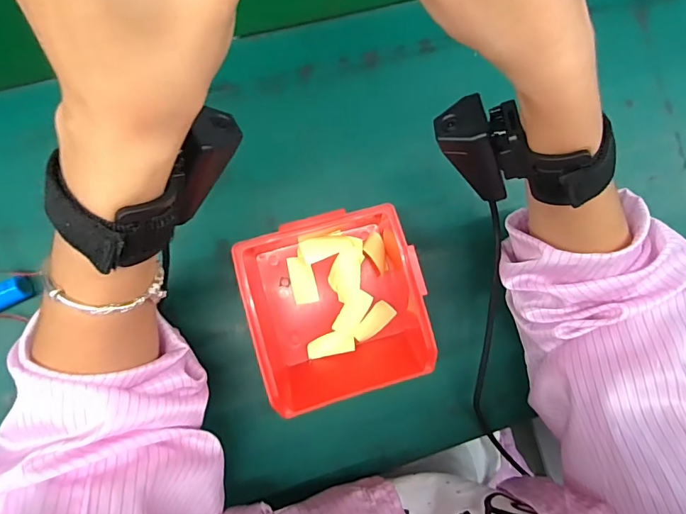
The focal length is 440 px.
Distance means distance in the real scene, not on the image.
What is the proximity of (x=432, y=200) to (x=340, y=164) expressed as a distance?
0.289ft

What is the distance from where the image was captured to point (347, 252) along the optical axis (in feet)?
1.213

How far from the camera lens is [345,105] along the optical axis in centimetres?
38.7

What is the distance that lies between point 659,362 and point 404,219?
0.221 m

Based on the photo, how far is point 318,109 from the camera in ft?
1.269

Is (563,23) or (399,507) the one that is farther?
(399,507)

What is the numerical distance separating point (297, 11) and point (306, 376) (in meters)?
0.312

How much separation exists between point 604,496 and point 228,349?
0.292m

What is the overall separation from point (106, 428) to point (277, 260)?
0.561ft

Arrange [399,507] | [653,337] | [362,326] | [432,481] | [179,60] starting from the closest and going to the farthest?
[179,60] < [653,337] < [399,507] < [432,481] < [362,326]

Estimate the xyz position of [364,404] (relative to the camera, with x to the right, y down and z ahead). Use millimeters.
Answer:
(21, 129, 385)

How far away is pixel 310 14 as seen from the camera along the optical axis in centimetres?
38.9

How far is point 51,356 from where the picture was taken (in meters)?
0.256

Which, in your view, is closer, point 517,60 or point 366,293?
point 517,60

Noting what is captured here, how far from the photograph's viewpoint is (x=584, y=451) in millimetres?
263

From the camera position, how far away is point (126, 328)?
263 mm

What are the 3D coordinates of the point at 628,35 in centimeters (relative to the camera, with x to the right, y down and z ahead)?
(27.5, -21.3, 40.0)

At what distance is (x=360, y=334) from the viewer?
37.0cm

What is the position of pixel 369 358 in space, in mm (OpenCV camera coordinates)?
(23, 84, 363)

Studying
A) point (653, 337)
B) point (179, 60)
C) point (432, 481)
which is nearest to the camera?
point (179, 60)

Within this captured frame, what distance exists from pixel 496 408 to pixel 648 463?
150mm

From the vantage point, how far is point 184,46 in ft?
0.486

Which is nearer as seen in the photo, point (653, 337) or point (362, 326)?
point (653, 337)
